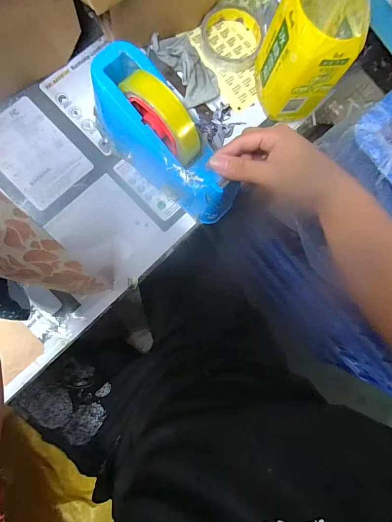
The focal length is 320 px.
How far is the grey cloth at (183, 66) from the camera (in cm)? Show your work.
Endpoints: (154, 33), (204, 103)
True size ≈ 11.6 cm
Size in the image = √((204 − 154)² + (103 − 33)²) = 86 px
Depth = focal length × true size ÷ size in the image = 320 × 11.6 ÷ 86 = 43.2 cm
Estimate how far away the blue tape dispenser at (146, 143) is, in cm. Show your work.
Endpoints: (96, 53), (214, 223)
True size ≈ 24.2 cm
Size in the image = √((214 − 96)² + (223 − 53)²) = 207 px
Depth = focal length × true size ÷ size in the image = 320 × 24.2 ÷ 207 = 37.4 cm
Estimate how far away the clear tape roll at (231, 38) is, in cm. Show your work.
Endpoints: (231, 5), (232, 72)
True size ≈ 9.2 cm
Size in the image = √((232 − 231)² + (72 − 5)²) = 67 px
Depth = focal length × true size ÷ size in the image = 320 × 9.2 ÷ 67 = 43.9 cm
